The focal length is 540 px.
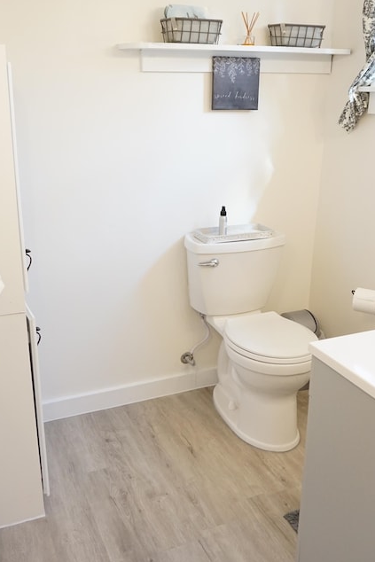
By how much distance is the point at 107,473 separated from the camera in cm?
216

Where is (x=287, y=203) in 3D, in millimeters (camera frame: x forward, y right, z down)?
(2731, 511, -397)

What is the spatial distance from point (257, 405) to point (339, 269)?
0.83 meters

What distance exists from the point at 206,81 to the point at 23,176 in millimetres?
913

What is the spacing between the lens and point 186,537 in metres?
1.87

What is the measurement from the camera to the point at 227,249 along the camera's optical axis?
236 centimetres

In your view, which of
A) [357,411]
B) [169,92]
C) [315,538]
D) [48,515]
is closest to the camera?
[357,411]

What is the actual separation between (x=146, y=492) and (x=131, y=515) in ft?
0.41

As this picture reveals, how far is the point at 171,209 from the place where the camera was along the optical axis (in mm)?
2480

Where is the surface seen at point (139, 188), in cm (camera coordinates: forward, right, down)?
(239, -21, -42)

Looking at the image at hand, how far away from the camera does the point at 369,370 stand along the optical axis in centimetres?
121

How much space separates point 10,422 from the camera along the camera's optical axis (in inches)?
70.3

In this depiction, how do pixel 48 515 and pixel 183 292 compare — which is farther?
pixel 183 292

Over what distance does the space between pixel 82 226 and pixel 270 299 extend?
3.59 ft

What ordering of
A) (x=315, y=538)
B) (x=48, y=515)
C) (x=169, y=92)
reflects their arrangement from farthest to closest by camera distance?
(x=169, y=92), (x=48, y=515), (x=315, y=538)

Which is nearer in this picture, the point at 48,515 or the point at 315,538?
the point at 315,538

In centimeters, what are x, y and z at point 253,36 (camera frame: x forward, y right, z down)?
(239, 30, -110)

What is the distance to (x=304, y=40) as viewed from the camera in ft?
7.78

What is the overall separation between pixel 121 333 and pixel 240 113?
1181 mm

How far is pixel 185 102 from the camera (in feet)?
7.75

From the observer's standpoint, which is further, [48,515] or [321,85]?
[321,85]

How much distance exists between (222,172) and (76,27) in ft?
2.93

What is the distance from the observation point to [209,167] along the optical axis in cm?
250
